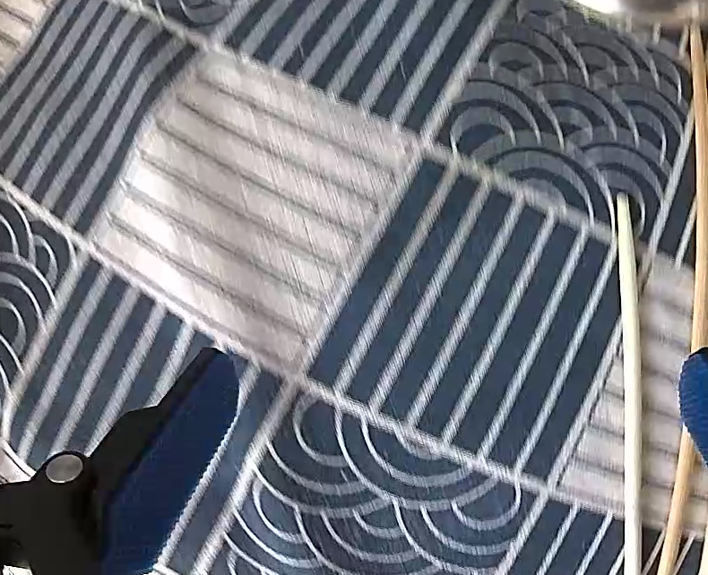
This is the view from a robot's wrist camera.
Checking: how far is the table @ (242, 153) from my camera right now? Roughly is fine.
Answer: about 16 cm
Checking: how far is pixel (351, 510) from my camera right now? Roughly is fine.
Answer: about 14 cm
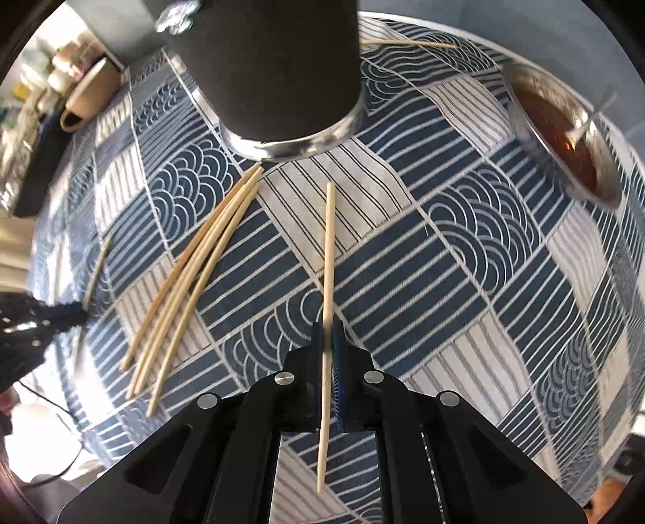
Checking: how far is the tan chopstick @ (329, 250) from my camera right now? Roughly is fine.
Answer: about 13 cm
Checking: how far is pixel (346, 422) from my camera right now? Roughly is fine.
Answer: about 7 cm
